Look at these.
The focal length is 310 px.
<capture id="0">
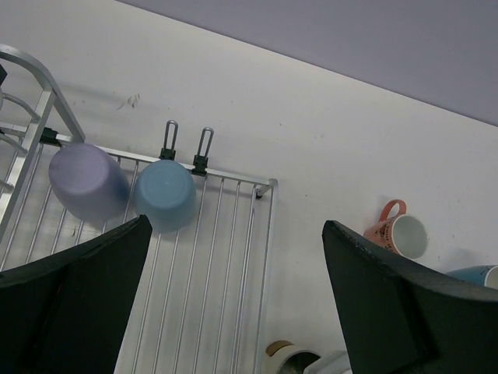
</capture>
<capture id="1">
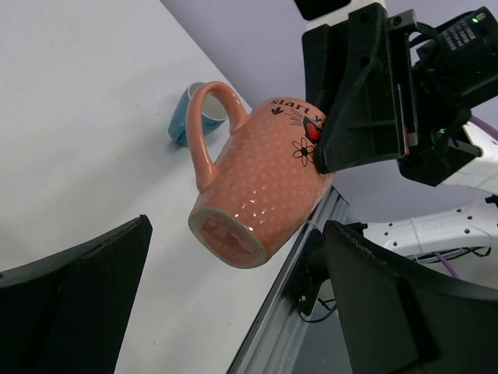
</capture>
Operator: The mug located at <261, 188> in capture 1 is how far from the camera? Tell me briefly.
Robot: Roughly 5.8 inches from the viewpoint.
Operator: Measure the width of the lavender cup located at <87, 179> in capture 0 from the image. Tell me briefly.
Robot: Looks like 2.7 inches.
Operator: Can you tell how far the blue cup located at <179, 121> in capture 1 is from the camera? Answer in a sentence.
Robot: The camera is 20.0 inches from the blue cup located at <179, 121> in capture 1.
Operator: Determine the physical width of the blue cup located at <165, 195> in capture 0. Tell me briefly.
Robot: About 2.4 inches.
